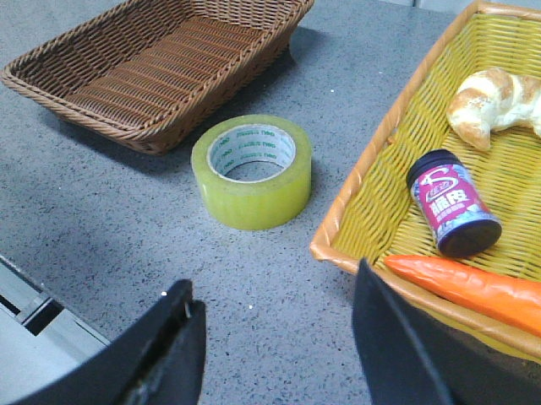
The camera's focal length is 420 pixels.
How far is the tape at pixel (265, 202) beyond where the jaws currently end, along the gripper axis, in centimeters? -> 23.3 cm
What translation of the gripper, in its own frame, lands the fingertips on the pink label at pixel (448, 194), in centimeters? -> 13.5 cm to the right, 4.4 cm down, 20.5 cm forward
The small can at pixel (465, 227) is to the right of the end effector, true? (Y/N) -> Y
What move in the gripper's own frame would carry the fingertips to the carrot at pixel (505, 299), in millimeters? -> 152 mm to the right, 92 mm down, 137 mm forward
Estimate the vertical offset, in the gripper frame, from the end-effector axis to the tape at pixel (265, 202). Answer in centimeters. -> 6.2 cm down
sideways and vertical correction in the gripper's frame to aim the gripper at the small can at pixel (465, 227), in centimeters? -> 13.8 cm to the right, 5.9 cm down
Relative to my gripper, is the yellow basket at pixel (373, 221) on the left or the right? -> Right
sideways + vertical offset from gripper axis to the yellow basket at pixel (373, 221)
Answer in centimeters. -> 7.9 cm to the right, 6.7 cm down
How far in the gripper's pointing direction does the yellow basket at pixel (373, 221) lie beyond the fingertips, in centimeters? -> 20.6 cm
